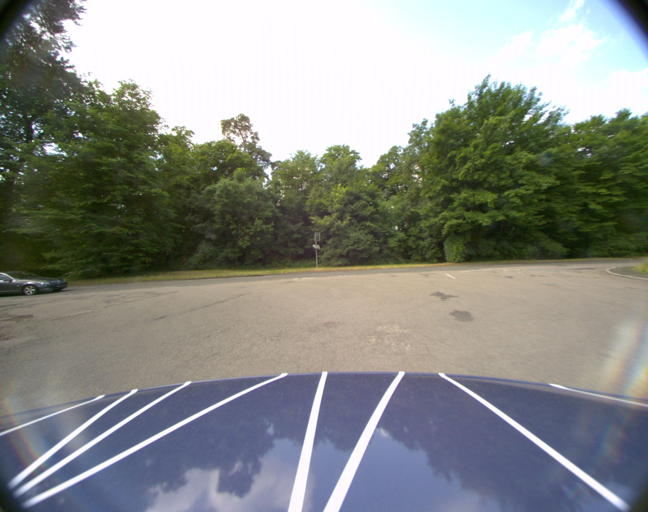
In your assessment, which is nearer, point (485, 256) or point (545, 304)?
point (545, 304)

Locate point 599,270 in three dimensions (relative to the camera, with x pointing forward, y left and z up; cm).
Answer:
(1670, -2009, -86)

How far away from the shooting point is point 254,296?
32.4 ft

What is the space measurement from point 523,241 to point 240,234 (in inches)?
1407

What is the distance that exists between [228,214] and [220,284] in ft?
44.4

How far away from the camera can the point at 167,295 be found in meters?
11.5

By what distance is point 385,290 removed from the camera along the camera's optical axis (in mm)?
9718

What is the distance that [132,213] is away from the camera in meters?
21.5

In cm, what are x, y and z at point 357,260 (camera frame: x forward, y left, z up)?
(3076, -436, -31)

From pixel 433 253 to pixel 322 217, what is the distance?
50.7 ft

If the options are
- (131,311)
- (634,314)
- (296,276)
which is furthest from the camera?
(296,276)

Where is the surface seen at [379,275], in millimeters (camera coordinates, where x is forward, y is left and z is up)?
(16805, -4023, -1248)

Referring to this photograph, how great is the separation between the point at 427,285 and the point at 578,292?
5096 mm

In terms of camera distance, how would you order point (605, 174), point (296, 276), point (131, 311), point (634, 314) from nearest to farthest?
point (634, 314)
point (131, 311)
point (296, 276)
point (605, 174)

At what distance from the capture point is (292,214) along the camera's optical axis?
3364 centimetres

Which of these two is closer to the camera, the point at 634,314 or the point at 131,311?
the point at 634,314

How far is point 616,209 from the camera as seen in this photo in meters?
26.5

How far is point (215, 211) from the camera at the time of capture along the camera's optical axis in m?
26.0

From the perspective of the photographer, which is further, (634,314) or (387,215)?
(387,215)

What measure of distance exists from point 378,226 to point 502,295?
22.3m

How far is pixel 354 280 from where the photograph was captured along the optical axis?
1372 cm

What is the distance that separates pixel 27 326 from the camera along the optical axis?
7.41 metres

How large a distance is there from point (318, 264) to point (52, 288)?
75.6ft
